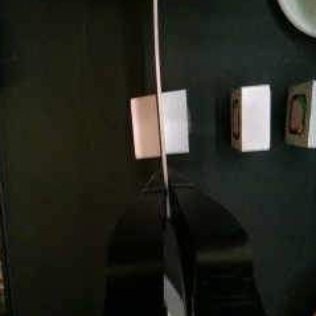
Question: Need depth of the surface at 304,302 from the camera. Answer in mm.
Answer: It's roughly 211 mm from the lens.

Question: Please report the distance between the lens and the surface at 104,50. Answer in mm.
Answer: Depth: 216 mm.

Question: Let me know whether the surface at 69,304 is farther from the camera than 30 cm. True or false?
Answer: false

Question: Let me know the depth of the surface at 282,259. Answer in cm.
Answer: About 21.1 cm from the camera.

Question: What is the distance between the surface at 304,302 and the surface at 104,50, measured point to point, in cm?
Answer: My estimate is 28.4 cm.

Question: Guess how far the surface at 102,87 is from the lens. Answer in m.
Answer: It's roughly 0.218 m from the lens.

